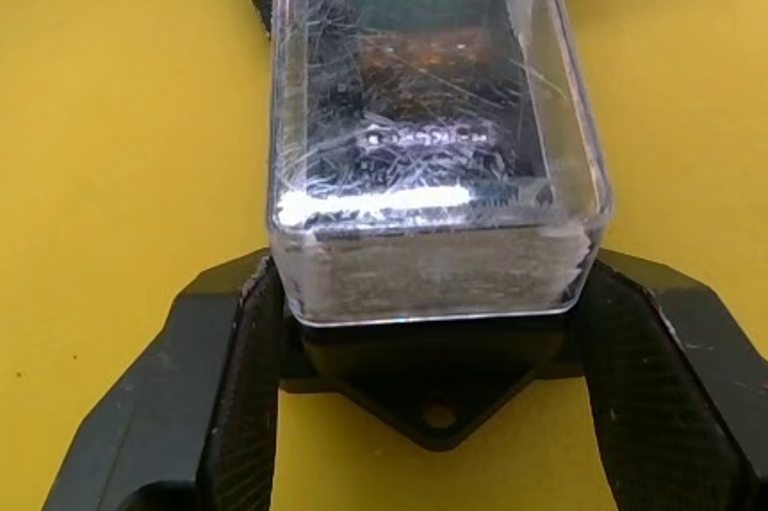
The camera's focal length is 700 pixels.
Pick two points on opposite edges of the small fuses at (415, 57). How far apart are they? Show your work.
True span ≈ 4.0 cm
Opposite edges: (271, 57), (574, 57)
Apparent span = 574 − 271 = 303 px
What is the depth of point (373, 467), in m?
0.101
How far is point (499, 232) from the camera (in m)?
0.078
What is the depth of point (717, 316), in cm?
7.1
